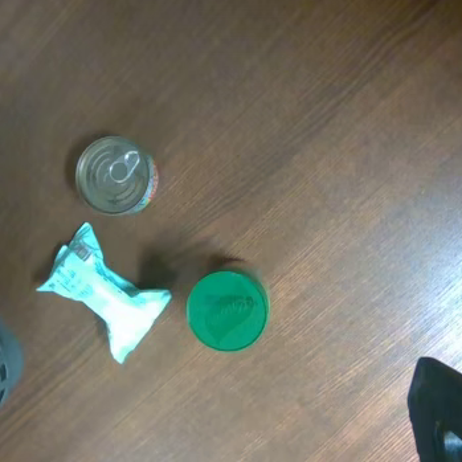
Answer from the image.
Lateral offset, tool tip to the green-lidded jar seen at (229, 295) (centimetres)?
About 2.7 cm to the right, I think.

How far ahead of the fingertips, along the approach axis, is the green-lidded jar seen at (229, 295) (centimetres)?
21.9 cm more.

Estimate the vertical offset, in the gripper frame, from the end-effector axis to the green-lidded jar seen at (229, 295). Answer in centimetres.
Move 12.6 cm down.

